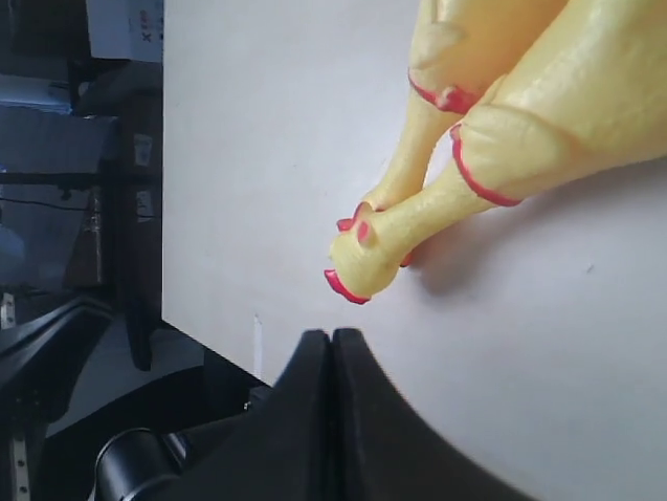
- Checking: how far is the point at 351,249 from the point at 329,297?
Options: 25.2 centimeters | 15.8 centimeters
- 15.8 centimeters
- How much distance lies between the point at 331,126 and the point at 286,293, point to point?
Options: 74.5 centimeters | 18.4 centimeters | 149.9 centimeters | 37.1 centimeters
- 18.4 centimeters
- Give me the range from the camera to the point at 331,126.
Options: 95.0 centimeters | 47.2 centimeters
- 47.2 centimeters
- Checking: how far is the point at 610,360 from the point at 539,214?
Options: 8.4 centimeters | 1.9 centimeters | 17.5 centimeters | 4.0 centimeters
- 8.4 centimeters
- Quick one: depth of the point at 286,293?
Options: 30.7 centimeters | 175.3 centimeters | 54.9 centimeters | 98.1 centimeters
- 54.9 centimeters
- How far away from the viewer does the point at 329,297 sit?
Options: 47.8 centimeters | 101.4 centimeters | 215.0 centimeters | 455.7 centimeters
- 47.8 centimeters
